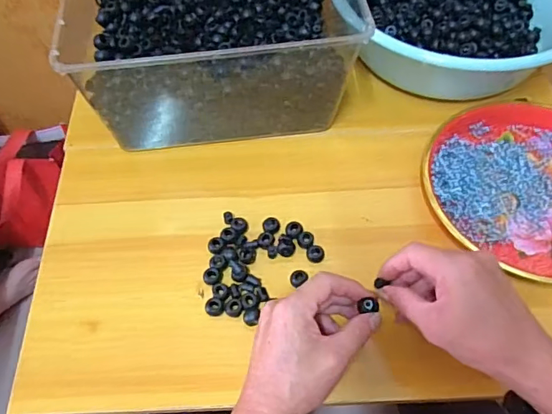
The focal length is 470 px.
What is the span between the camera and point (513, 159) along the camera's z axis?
51.8 centimetres

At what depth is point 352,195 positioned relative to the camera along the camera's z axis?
50.8cm

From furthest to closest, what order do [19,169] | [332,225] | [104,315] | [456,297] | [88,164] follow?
[19,169] > [88,164] > [332,225] > [104,315] > [456,297]

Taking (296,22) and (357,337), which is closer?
(357,337)

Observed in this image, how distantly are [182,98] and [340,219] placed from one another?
0.201 m

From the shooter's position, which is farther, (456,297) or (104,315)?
(104,315)

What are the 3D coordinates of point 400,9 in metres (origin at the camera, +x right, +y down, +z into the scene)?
(0.152, -0.243, 0.599)

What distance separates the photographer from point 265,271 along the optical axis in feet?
1.517

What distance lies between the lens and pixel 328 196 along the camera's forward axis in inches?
19.93

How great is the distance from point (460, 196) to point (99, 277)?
370 mm

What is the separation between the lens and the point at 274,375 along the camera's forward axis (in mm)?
352

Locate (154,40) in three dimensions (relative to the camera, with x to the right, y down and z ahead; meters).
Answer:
(-0.141, -0.190, 0.540)

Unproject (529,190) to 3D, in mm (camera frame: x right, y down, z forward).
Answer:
(260, -16, 501)

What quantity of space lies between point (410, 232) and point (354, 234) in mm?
59

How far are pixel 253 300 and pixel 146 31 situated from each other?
33.0 centimetres

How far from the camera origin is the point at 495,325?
1.108 ft

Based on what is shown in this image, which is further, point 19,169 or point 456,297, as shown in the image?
point 19,169

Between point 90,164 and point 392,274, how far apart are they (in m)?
0.358

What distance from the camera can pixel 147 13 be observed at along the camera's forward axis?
21.39 inches

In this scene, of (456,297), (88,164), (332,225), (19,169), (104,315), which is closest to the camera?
(456,297)

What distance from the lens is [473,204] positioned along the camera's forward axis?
0.489 meters

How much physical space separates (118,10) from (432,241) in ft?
1.408

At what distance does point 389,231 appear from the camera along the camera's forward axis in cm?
49.4
